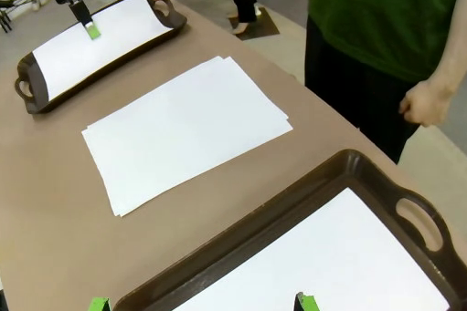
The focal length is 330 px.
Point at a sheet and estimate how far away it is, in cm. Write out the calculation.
Location: (210, 114)
Opposite edges: (100, 171), (259, 90)
Apparent size = √((259 - 100)² + (171 - 90)²) = 178 px
Actual size ≈ 29.5 cm
Distance from the camera = focal length · actual size / apparent size = 330 · 29.5 / 178 = 54.7 cm
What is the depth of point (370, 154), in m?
0.43
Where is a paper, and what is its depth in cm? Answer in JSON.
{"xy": [340, 257], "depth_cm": 36.6}
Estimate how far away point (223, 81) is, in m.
0.55
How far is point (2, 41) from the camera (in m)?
3.12
